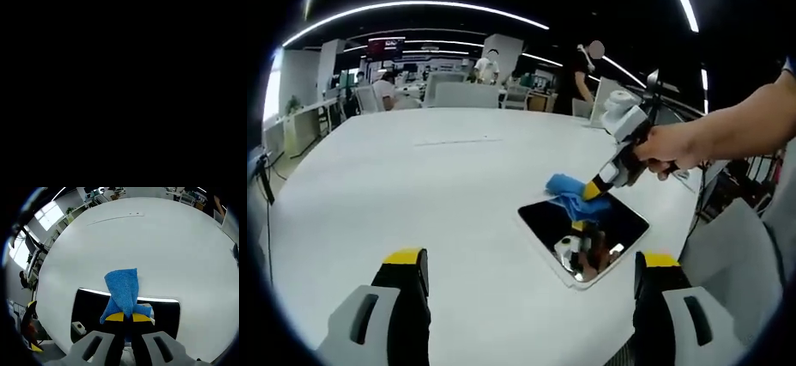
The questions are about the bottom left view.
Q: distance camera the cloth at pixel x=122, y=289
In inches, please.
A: 4.2
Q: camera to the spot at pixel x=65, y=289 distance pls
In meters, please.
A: 0.183
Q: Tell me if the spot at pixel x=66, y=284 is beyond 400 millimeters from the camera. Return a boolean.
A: false
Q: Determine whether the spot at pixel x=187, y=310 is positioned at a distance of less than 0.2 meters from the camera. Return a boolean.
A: true
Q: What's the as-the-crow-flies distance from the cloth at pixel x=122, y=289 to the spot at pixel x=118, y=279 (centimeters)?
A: 1.6
